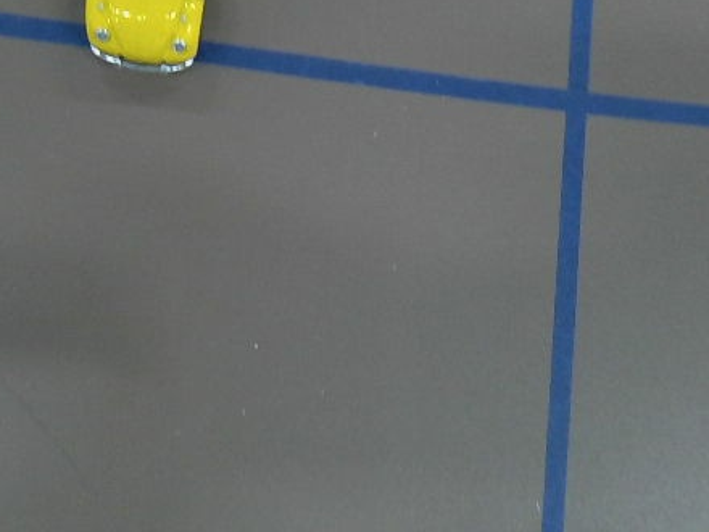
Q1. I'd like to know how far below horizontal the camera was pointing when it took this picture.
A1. About 76 degrees.

